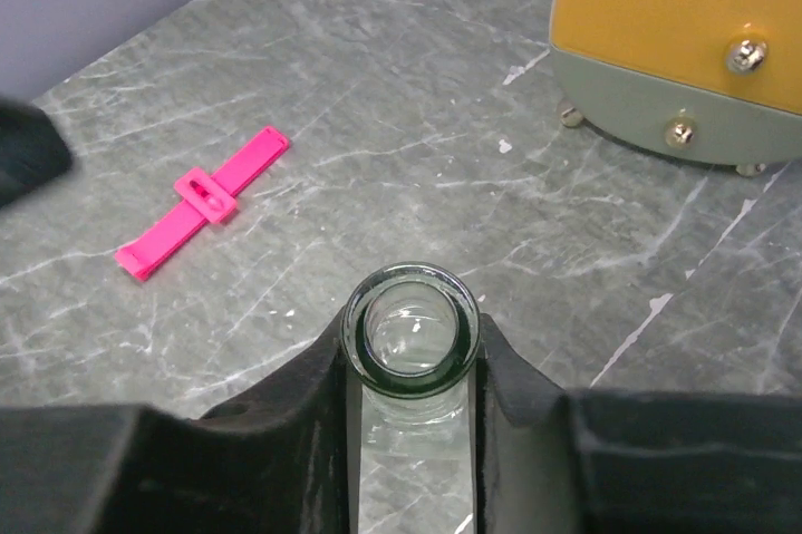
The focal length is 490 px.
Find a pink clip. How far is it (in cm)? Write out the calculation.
Pixel: (209, 193)
Edges: (118, 262), (283, 136)
Apparent size = sqrt((283 - 118)^2 + (262 - 136)^2) = 208 px
True size ≈ 15.9 cm
Depth = focal length * true size / apparent size = 490 * 15.9 / 208 = 37.5 cm
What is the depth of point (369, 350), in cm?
11.0
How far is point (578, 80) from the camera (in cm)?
34.9
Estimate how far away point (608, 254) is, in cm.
38.3
